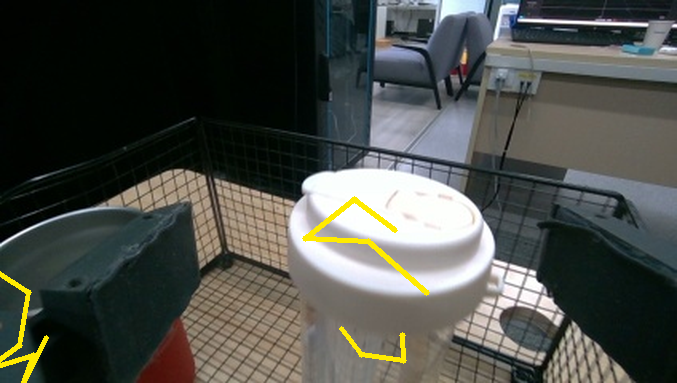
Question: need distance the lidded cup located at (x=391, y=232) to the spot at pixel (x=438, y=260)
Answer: Roughly 2 cm in a straight line.

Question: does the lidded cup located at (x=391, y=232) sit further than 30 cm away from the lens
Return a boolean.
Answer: false

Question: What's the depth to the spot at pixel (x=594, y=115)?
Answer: 118 cm or so.

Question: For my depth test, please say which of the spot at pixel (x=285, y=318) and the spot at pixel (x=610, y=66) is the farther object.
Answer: The farther one is the spot at pixel (x=610, y=66).

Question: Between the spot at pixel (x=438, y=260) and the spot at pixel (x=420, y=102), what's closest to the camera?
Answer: Going with the spot at pixel (x=438, y=260).

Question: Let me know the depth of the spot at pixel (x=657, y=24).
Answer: Estimated at 124 cm.

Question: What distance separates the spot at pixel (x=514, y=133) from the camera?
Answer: Estimated at 132 cm.

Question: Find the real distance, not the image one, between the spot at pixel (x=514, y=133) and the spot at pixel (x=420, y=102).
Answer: 182 cm

